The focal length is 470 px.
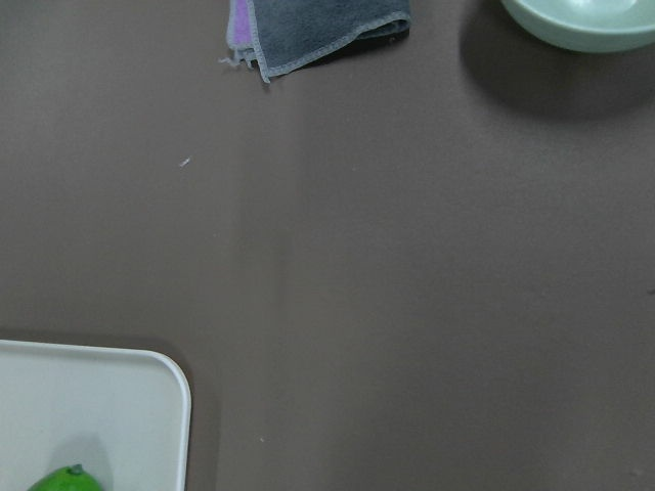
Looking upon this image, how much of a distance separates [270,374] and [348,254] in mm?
92

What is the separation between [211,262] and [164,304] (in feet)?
0.148

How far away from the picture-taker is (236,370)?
0.309 meters

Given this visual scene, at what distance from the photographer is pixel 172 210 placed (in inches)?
13.41

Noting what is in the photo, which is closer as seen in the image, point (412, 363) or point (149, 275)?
point (412, 363)

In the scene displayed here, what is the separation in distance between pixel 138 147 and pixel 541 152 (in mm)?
281

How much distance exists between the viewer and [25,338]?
0.357 m

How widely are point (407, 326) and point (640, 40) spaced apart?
0.194m

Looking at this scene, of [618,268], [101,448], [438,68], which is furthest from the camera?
[101,448]

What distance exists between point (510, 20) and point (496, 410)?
0.237m

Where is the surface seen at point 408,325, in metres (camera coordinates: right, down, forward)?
(0.048, 0.049, 0.285)

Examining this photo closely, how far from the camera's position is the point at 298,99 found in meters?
0.327

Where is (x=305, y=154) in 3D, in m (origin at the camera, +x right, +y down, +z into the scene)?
(-0.016, -0.060, 0.320)

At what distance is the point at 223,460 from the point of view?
30.2cm

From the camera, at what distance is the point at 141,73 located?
367mm

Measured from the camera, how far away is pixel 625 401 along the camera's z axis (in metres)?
0.249

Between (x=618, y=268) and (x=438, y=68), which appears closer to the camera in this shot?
(x=618, y=268)

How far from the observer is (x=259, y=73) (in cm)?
33.9

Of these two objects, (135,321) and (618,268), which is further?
(135,321)

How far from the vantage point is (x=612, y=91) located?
0.274 meters

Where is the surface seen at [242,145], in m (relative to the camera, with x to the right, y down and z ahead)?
(-0.061, -0.069, 0.334)

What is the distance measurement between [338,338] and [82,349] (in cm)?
18.3

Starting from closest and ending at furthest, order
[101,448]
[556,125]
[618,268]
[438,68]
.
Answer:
[618,268]
[556,125]
[438,68]
[101,448]
